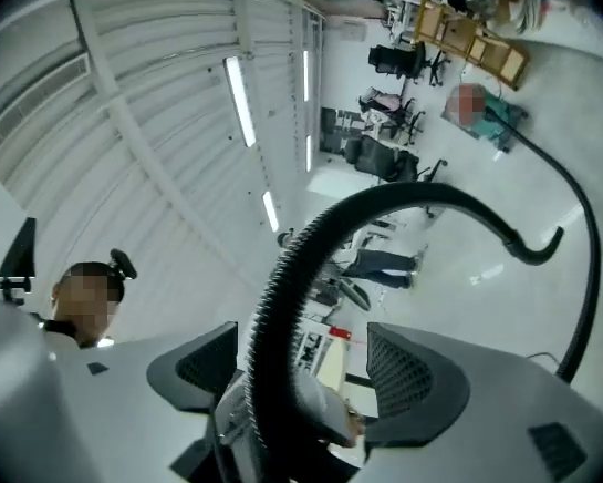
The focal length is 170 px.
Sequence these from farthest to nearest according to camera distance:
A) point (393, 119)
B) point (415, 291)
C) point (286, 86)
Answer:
1. point (286, 86)
2. point (393, 119)
3. point (415, 291)

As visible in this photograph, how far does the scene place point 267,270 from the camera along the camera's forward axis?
5267 mm

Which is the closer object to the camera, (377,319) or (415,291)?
(415,291)

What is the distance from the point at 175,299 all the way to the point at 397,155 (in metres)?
3.374

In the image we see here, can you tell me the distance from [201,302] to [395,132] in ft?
15.564

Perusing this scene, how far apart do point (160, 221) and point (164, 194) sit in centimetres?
32.2

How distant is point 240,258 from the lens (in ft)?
11.971

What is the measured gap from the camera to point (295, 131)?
4474mm

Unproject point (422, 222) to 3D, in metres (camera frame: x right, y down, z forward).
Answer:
(1.535, -0.249, 1.867)

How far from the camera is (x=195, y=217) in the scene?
193.3cm

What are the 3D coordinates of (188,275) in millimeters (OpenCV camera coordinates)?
(-1741, 520, 2282)

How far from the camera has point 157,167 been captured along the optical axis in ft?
4.143

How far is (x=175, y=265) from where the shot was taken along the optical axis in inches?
79.01

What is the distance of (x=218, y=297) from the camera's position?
3.140 metres

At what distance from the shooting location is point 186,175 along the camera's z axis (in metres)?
1.819

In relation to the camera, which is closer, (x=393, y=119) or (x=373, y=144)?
(x=373, y=144)

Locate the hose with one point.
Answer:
(282,281)

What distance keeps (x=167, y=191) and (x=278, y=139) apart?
305.7cm
